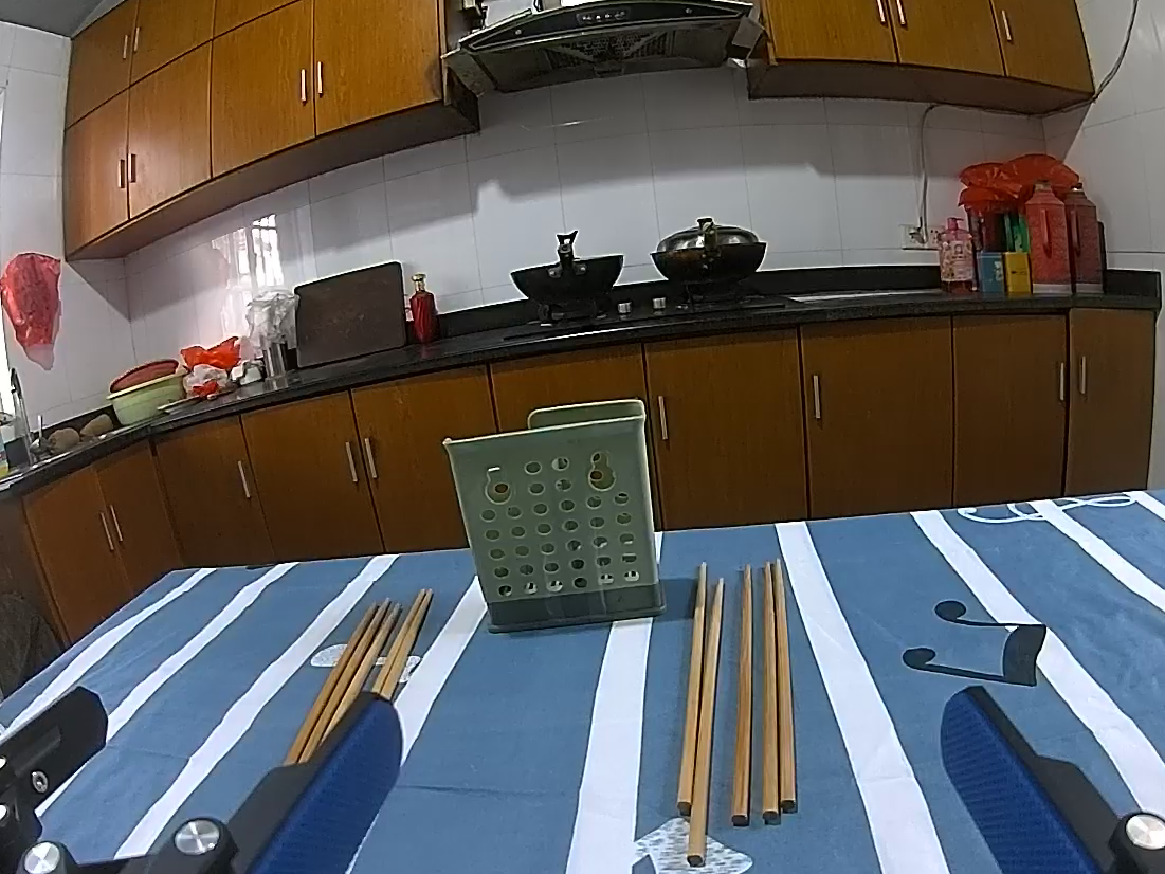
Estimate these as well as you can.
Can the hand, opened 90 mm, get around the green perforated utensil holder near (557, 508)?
no
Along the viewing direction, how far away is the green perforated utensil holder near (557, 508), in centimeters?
approximately 42.8 cm
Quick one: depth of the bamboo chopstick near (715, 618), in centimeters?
approximately 43.6 cm
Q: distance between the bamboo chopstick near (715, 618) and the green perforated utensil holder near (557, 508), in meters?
approximately 0.129 m
